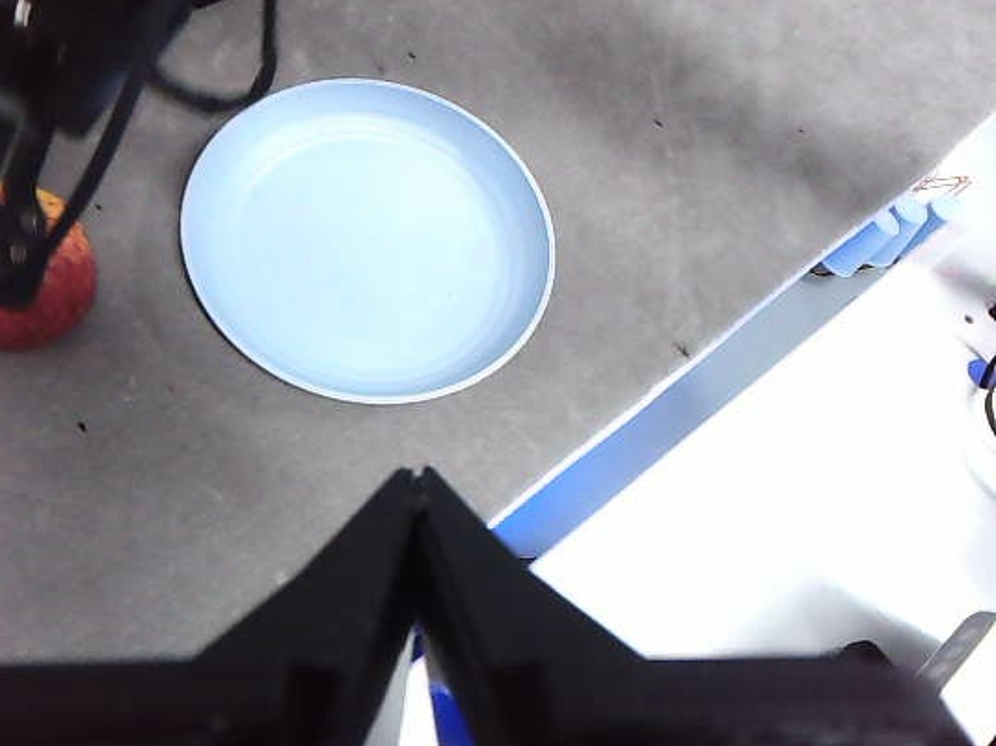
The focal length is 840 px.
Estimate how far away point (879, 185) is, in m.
0.55
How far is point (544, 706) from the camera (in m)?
0.05
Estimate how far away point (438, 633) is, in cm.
10.0
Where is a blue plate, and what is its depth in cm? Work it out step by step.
Position in the image: (369, 231)
Opposite edges: (188, 181), (547, 301)
Size in the image = sqrt((547 - 188)**2 + (301 - 181)**2) = 379 px
Actual size ~ 19.8 cm
Distance = focal length * actual size / size in the image = 840 * 19.8 / 379 = 43.9 cm
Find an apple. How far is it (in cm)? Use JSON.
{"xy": [62, 304], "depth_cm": 38.3}
